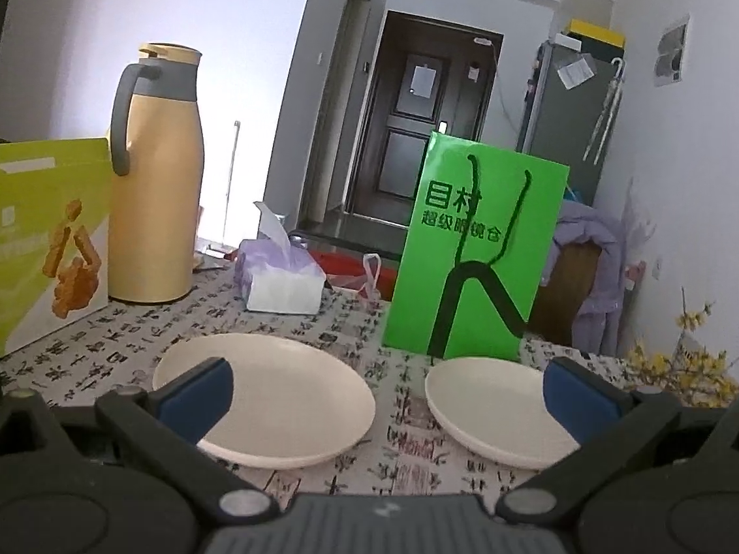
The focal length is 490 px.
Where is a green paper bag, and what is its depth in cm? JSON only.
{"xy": [486, 208], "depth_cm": 60.5}
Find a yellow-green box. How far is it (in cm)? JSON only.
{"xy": [47, 202], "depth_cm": 40.9}
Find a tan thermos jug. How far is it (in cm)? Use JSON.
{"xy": [157, 128], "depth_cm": 53.9}
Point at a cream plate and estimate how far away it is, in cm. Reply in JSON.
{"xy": [486, 402], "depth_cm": 55.0}
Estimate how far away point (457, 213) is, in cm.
61.1
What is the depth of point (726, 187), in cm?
153.2
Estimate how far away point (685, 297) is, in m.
1.681
